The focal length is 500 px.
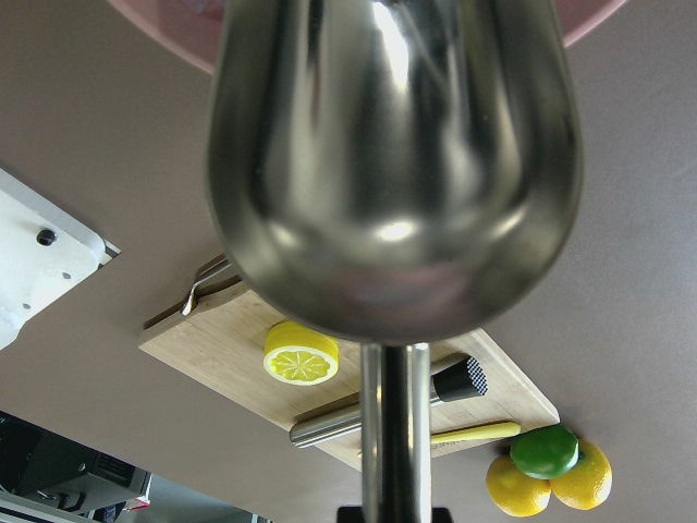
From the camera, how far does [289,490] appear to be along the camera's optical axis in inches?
26.75

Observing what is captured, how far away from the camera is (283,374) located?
40.8cm

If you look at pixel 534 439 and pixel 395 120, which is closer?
pixel 395 120

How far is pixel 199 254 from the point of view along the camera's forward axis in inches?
14.37

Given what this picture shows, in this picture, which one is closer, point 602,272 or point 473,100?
point 473,100

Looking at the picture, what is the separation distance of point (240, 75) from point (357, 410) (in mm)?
391

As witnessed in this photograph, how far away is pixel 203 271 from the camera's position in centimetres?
37.8

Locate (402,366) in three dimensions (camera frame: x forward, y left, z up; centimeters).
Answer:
(12.4, -1.3, -2.6)

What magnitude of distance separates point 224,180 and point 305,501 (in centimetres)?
69.1

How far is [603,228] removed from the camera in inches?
13.27

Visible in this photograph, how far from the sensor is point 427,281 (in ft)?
0.367

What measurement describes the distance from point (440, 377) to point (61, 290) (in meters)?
0.304

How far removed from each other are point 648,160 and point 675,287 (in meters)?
0.129

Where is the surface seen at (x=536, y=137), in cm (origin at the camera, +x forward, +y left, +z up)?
(11.3, -4.2, 2.7)

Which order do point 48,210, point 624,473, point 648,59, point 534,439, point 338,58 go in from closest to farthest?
point 338,58, point 648,59, point 48,210, point 534,439, point 624,473

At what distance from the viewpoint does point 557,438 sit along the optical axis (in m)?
0.496

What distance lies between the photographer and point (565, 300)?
39.0cm

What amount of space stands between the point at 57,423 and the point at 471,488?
0.506 m

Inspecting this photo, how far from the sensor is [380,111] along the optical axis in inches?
3.92

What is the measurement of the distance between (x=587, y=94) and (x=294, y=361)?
26.9 cm

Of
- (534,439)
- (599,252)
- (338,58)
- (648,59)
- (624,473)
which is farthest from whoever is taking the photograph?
(624,473)

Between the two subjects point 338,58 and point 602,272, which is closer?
point 338,58

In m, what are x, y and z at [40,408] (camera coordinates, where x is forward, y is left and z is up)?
(0.533, 0.328, -0.157)
